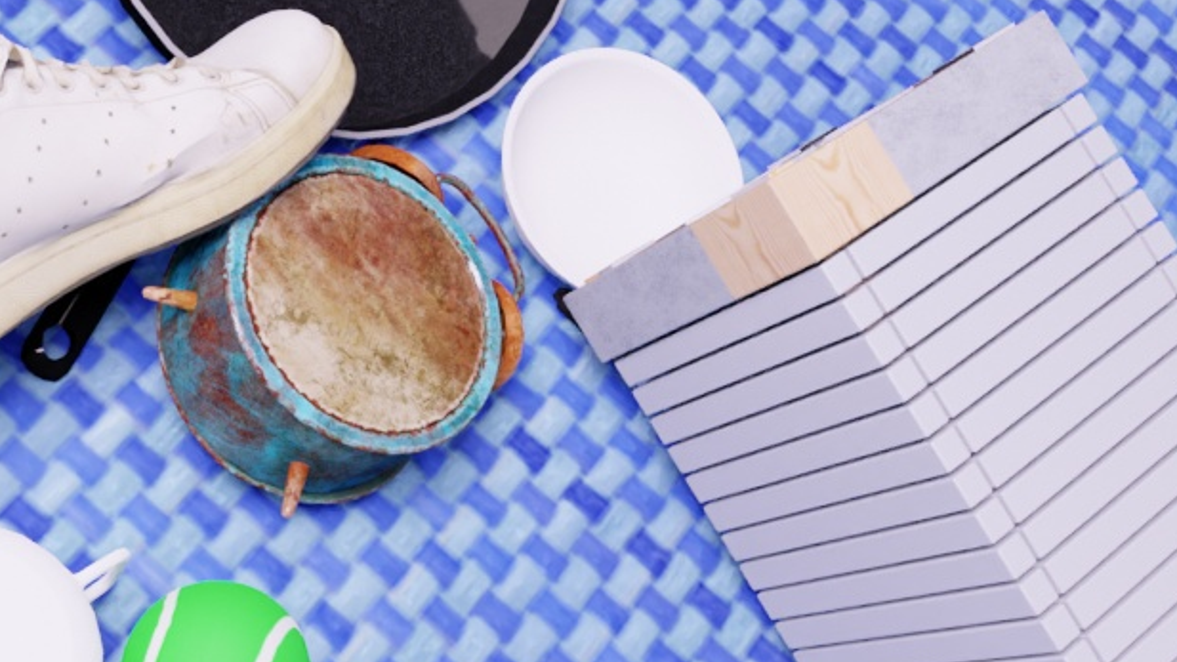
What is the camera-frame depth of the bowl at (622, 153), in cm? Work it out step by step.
Edge pixels: (510, 215), (708, 100)
Physical size across the line of sight: about 9.5 cm
Size in the image = sqrt((708 - 510)^2 + (215 - 100)^2) = 229 px
Focal length: about 1750 px
Depth = focal length * physical size / size in the image = 1750 * 9.5 / 229 = 72.6 cm
